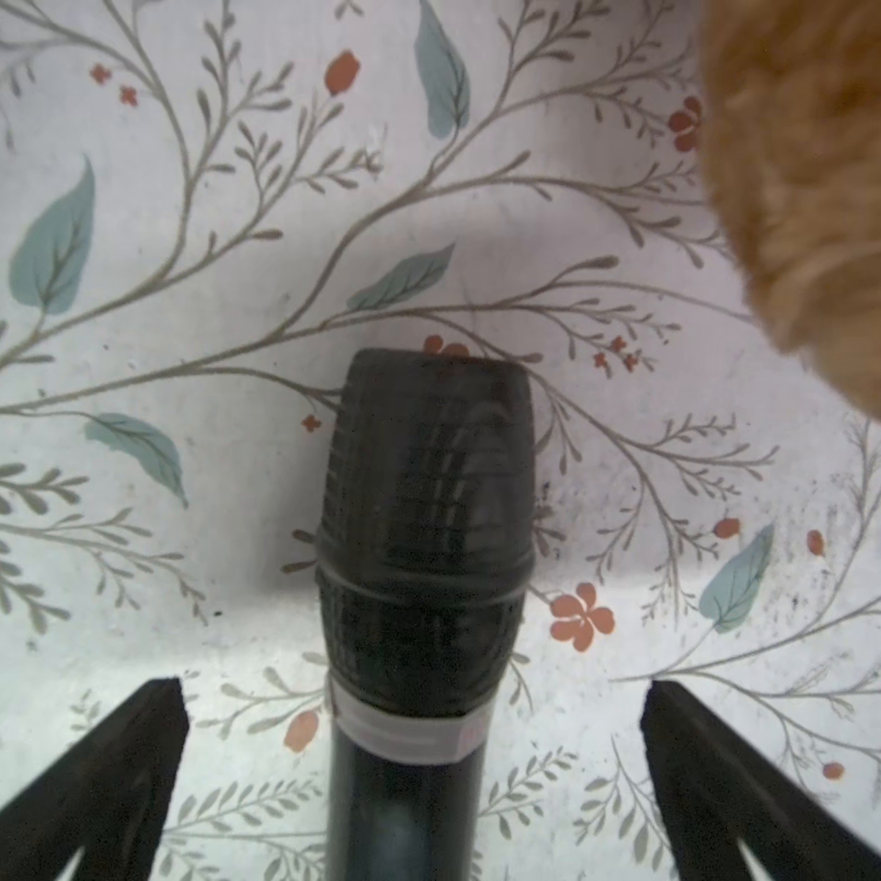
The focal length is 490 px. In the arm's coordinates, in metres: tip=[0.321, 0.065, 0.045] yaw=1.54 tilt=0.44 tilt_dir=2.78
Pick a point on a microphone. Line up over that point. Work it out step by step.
Microphone: pixel (423, 534)
Where the gripper would land: (416, 713)
Error right in the image ≈ 0.000 m
Error up in the image ≈ 0.034 m
Image right, in the arm's axes = (cos(yaw), sin(yaw)) = (cos(1.54), sin(1.54)) = (0.031, 1.000)
Image up, in the arm's axes = (-sin(yaw), cos(yaw)) = (-1.000, 0.031)
Move = error right × image right + error up × image up = 0.000 × (0.031, 1.000) + 0.034 × (-1.000, 0.031) = (-0.034, 0.001) m
New position = tip + move = (0.321, 0.065) + (-0.034, 0.001) = (0.287, 0.066) m
Distance to move = √((-0.034)² + 0.001²) = 0.034 m
Already lined up (within 0.02 m)? 0.034 ≥ 0.02, so no
